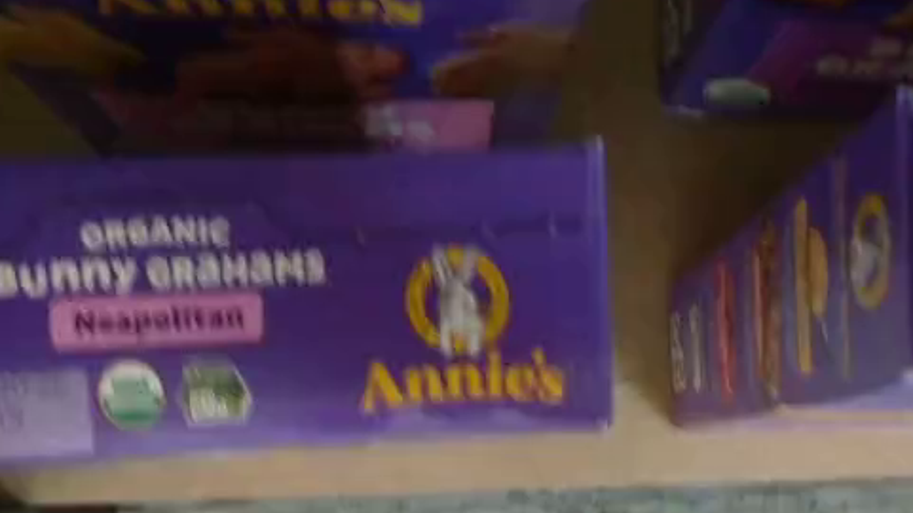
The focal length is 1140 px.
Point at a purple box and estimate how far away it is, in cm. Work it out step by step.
Location: (42, 310)
Opposite edges: (215, 160), (223, 449)
Size in the image = sqrt((223 - 215)^2 + (449 - 160)^2) = 289 px
Actual size: about 4.4 cm
Depth = focal length * actual size / size in the image = 1140 * 4.4 / 289 = 17.4 cm
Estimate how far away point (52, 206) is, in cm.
17.3
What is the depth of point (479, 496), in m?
0.444
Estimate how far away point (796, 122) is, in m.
0.377
